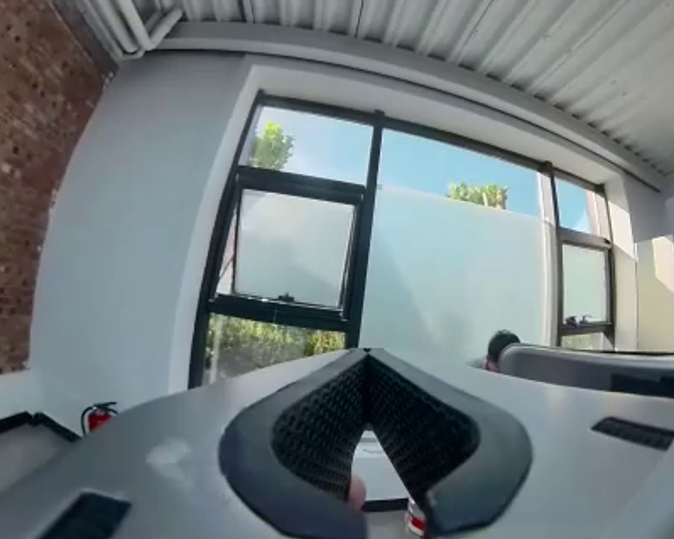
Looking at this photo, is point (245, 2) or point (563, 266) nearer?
point (245, 2)

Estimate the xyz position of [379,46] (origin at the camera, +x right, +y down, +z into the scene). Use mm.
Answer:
(255, -1464, 1276)

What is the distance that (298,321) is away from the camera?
1.52 meters

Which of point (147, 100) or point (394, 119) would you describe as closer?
point (147, 100)

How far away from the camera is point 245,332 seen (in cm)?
172.3

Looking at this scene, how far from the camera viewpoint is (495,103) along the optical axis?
1394 mm

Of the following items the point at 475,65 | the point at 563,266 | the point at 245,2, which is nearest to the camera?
the point at 245,2

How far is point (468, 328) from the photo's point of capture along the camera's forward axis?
1.69 m

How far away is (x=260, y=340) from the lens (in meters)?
1.73

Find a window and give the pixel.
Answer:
(293, 245)

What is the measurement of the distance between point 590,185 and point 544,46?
1748mm

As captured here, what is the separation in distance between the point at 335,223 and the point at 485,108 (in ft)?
4.65

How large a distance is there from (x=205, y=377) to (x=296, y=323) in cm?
70.0

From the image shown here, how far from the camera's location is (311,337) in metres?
1.74

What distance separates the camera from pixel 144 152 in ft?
4.01

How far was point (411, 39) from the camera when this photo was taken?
1224mm

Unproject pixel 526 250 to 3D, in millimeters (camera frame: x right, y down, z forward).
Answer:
(1541, -105, 1768)

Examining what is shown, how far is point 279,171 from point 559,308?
2428 mm
